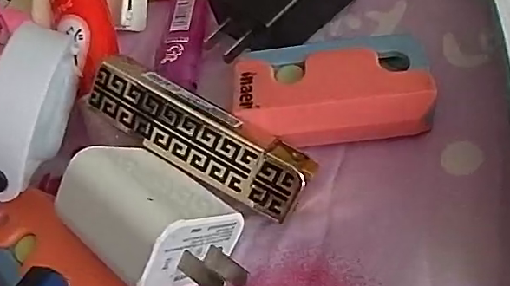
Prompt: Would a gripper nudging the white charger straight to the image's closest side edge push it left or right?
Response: left

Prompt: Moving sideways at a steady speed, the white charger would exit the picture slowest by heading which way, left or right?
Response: right

